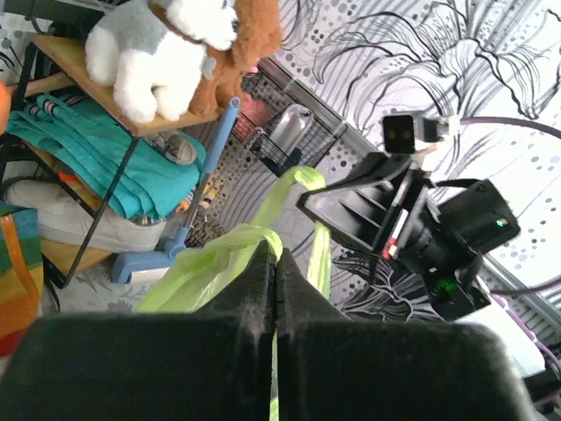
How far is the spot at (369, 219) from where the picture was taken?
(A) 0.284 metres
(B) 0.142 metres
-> A
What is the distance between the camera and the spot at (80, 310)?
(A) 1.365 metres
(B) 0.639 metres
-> B
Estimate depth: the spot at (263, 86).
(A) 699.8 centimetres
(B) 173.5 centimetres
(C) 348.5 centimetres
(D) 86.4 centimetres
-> D
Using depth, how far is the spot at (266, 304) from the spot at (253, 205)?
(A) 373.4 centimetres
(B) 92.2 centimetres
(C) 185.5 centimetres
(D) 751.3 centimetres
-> B
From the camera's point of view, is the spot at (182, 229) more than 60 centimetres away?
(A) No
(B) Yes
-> B
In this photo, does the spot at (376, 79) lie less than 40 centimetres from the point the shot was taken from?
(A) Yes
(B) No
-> B
